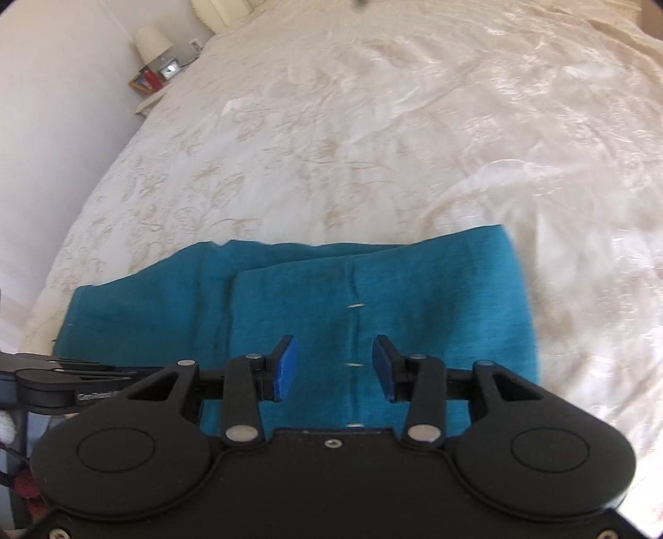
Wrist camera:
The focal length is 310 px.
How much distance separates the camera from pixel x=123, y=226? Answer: 47 cm
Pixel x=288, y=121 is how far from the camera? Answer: 42 cm
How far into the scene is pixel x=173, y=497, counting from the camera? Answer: 4 cm
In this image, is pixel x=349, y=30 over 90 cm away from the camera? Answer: No
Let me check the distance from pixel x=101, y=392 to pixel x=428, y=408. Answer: 19 cm
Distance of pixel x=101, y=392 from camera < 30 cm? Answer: Yes
